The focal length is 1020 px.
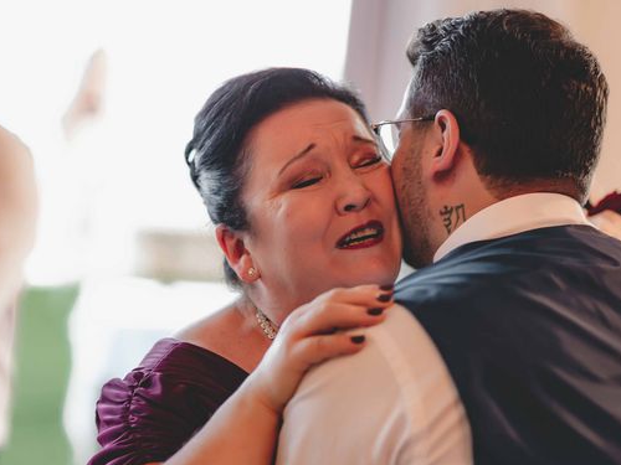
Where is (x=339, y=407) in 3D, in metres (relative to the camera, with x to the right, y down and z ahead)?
(0.03, 0.17, 1.02)

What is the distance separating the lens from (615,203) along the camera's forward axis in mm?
1787

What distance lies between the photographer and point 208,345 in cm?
162

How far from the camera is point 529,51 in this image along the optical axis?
1.26 meters

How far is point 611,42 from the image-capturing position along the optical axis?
2.45 m

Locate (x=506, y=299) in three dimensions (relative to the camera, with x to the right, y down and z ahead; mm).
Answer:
(200, 69, 1044)

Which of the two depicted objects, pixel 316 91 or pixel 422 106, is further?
pixel 316 91

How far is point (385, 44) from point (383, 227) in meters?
0.74

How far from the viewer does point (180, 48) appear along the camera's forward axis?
1.60 metres

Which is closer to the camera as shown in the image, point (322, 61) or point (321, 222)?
point (321, 222)

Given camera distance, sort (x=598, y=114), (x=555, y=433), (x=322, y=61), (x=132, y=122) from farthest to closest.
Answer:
1. (x=322, y=61)
2. (x=132, y=122)
3. (x=598, y=114)
4. (x=555, y=433)

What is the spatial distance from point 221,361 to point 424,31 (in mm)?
597

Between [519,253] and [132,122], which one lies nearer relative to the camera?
[519,253]

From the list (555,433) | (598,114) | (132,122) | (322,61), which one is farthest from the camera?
(322,61)

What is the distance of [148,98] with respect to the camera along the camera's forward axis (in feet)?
5.08

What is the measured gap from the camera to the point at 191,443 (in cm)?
120

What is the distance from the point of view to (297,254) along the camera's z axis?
5.04 ft

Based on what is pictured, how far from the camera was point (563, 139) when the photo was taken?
1.25 m

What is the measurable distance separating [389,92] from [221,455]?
1137mm

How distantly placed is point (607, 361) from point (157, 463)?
634 millimetres

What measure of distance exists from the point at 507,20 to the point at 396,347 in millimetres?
498

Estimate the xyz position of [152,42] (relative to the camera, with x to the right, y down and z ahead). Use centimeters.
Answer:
(-24, -29, 155)

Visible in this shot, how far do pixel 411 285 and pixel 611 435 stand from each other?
0.25m
